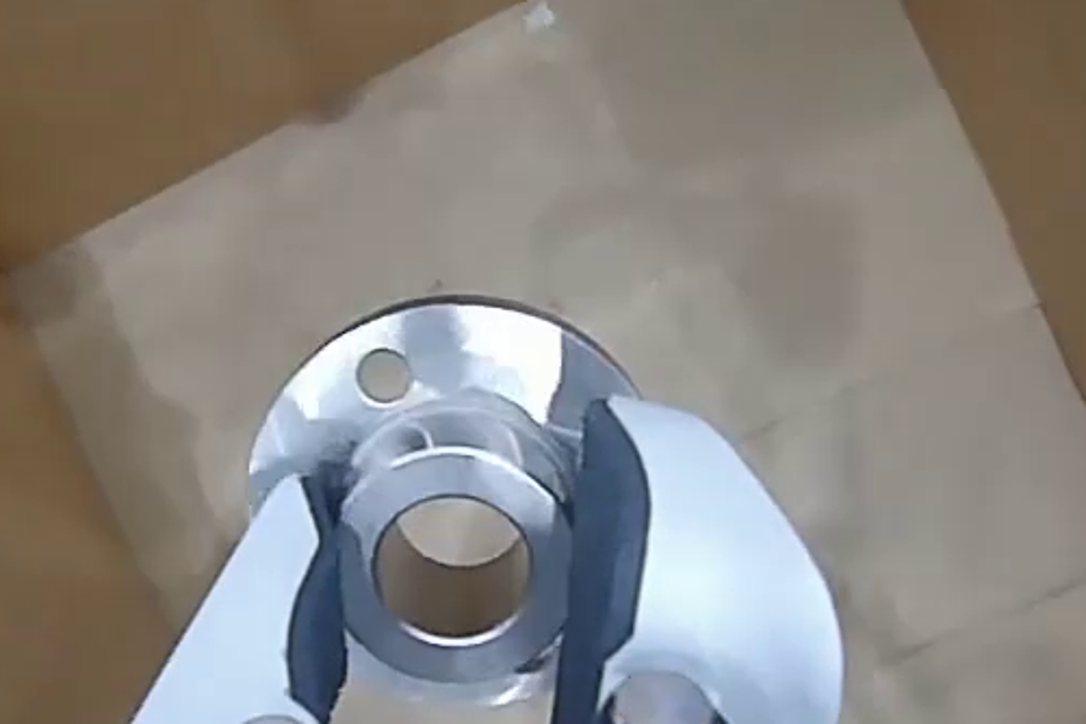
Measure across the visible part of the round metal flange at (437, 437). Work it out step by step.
Actual size ≈ 4.8 cm
Opposite edges: (368, 672), (478, 300)
Apparent size = √((478 - 368)² + (672 - 300)²) = 388 px
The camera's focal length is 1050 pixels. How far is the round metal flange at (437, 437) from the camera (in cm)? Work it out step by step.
Depth = focal length · actual size / apparent size = 1050 · 4.8 / 388 = 13.0 cm
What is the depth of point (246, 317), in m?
0.259
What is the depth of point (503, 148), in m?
0.249
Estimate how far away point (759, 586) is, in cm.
9.1
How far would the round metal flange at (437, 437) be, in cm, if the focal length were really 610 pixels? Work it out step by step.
Depth = focal length · actual size / apparent size = 610 · 4.8 / 388 = 7.5 cm
